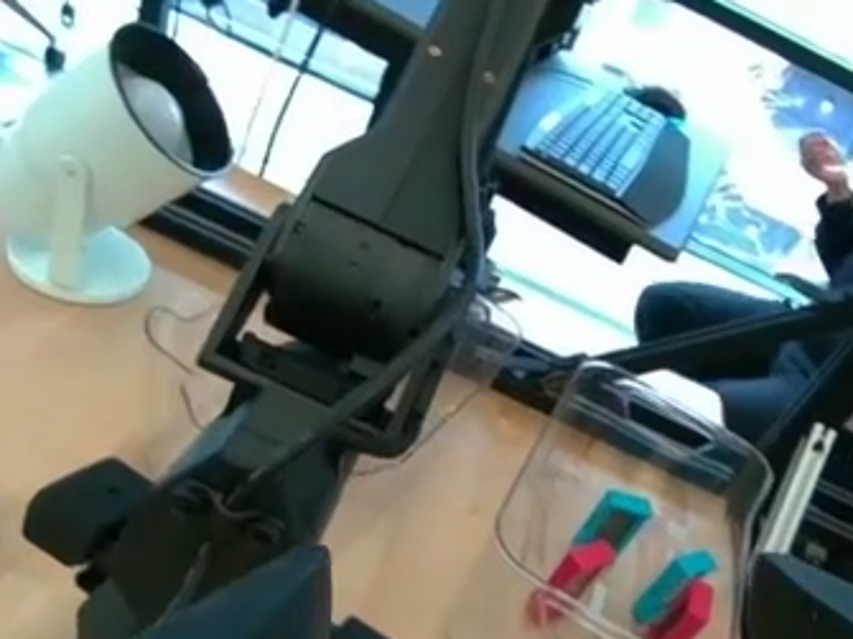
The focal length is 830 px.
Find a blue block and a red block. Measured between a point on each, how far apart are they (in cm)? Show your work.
Blue block: at (693, 563), depth ≈ 57.7 cm
Red block: at (592, 558), depth ≈ 58.7 cm
Gap across the image ≈ 7.0 cm
Depth gap = 58.7 − 57.7 = 1.0 cm
Distance = √(gap across the image² + depth gap²) = √(7.0² + 1.0²) = 7.1 cm
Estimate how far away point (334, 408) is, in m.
0.291
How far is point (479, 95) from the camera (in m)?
0.328
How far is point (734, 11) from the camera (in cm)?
299.2
